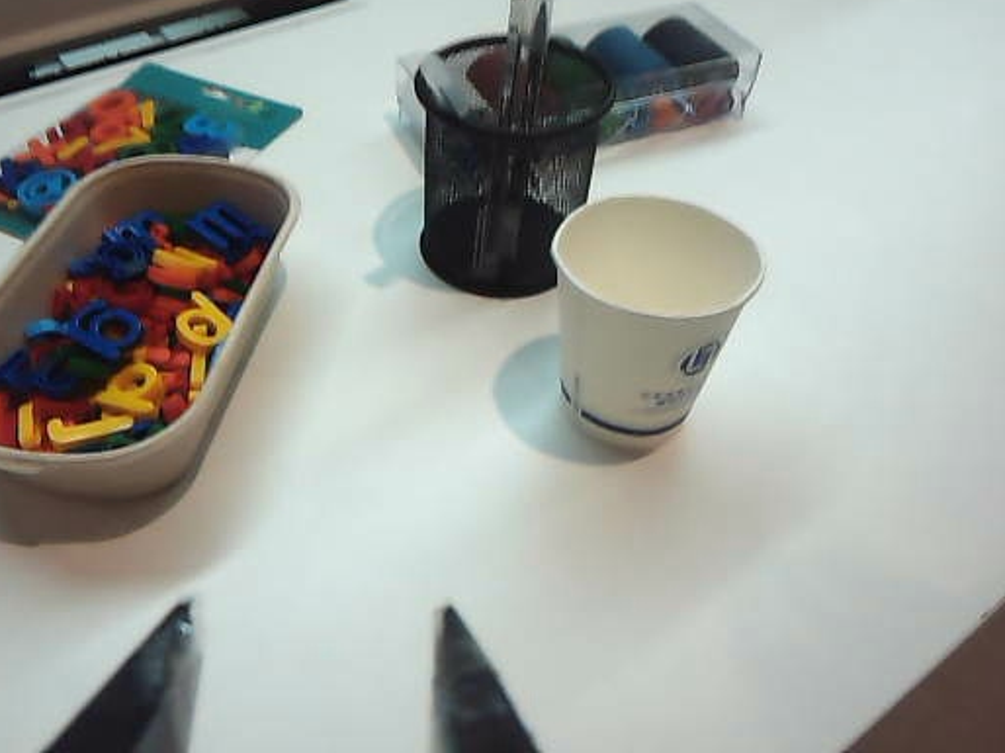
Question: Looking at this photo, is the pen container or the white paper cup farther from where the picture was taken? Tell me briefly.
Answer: The pen container is farther.

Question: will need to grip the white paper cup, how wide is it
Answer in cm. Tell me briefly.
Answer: About 6.7 centimeters.

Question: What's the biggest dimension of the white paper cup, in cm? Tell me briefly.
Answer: It comes to about 9.5 centimeters.

